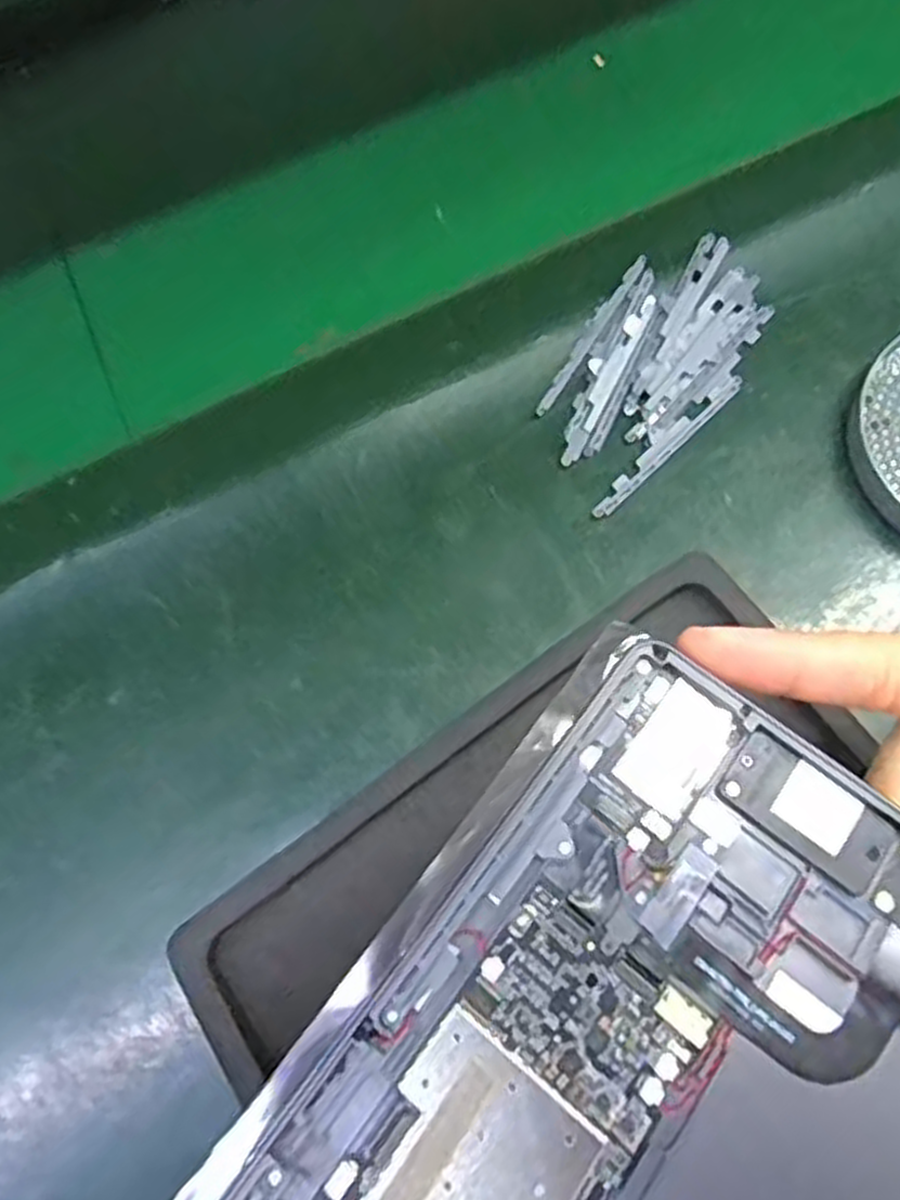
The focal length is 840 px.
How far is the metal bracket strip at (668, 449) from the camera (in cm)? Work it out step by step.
Endpoints: (592, 514), (736, 375)
True size ~ 9.1 cm
Size in the image = sqrt((736 - 592)**2 + (514 - 375)**2) = 200 px
Depth = focal length * true size / size in the image = 840 * 9.1 / 200 = 38.2 cm
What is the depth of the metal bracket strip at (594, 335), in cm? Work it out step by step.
Endpoints: (647, 268), (536, 407)
True size ~ 8.4 cm
Size in the image = sqrt((647 - 536)**2 + (407 - 268)**2) = 178 px
Depth = focal length * true size / size in the image = 840 * 8.4 / 178 = 39.6 cm
